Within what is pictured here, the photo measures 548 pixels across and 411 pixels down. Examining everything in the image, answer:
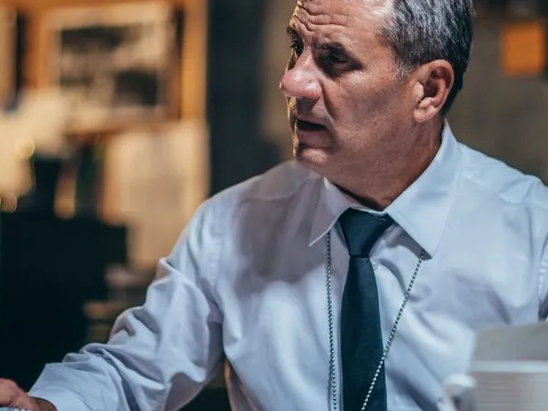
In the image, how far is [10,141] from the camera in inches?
142

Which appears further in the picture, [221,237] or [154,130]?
[154,130]

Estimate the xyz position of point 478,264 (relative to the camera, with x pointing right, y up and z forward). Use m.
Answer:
(0.29, -0.08, 1.84)

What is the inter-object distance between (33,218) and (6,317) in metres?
0.22

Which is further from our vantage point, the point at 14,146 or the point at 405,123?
the point at 14,146

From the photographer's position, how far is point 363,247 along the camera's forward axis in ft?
6.06

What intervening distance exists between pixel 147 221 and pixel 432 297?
165 centimetres

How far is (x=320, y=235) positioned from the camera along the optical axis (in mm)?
1908

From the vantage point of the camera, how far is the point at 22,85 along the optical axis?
3650mm

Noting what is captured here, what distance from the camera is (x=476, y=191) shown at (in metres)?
1.91

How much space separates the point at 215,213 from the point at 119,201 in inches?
57.5

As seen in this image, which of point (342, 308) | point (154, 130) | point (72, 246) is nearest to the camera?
point (342, 308)

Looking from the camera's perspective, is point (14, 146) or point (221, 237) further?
point (14, 146)

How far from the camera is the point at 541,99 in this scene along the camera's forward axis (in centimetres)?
304

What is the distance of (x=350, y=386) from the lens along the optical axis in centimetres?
177

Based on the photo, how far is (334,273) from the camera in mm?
1926

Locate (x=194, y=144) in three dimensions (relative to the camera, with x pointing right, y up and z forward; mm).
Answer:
(-209, 160, 3342)

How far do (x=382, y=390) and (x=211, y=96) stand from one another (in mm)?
1728

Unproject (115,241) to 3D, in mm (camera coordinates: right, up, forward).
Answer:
(-376, -85, 3006)

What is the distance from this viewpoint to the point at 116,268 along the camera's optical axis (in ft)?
9.86

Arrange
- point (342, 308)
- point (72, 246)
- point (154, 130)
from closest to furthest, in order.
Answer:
point (342, 308), point (72, 246), point (154, 130)

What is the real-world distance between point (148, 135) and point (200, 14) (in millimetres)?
356

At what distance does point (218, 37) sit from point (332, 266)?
5.11 ft
